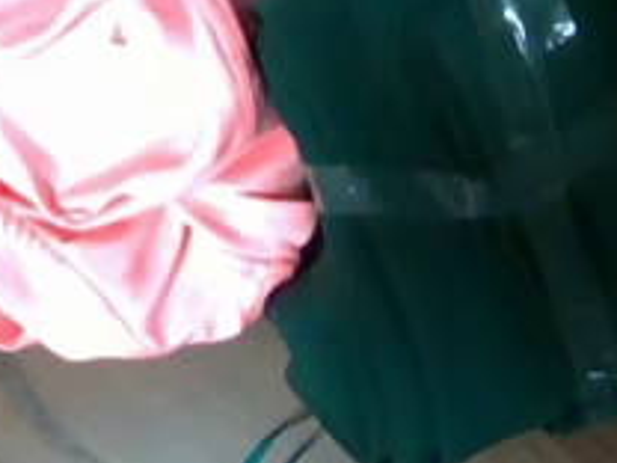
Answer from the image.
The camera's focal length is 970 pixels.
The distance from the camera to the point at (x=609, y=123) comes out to 9.0 in.
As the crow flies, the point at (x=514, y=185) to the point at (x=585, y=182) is 0.7 in.
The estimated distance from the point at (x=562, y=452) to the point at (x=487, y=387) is 2.2 in.
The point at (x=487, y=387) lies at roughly 9.3 in from the camera.
